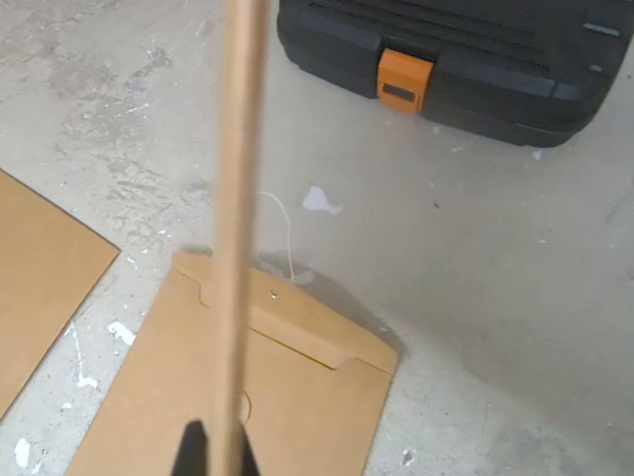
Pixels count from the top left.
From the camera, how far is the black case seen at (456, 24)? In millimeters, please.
377mm.
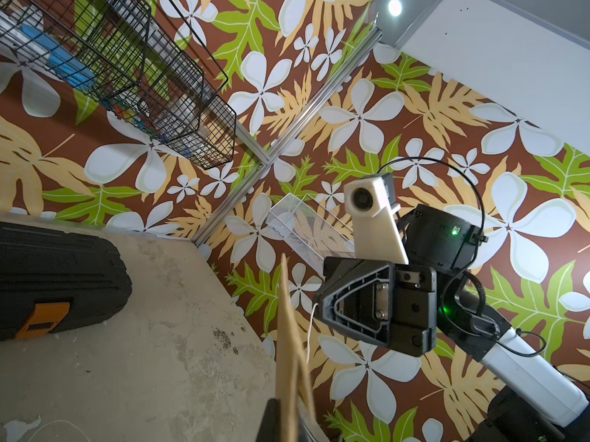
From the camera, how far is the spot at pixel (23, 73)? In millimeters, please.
330mm.
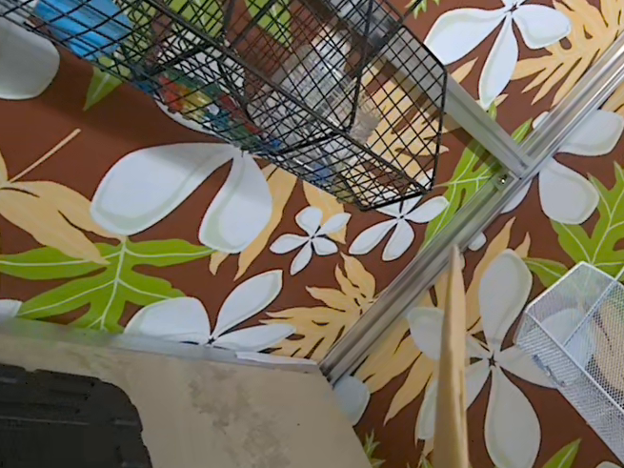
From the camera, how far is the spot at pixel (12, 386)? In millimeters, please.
449mm.
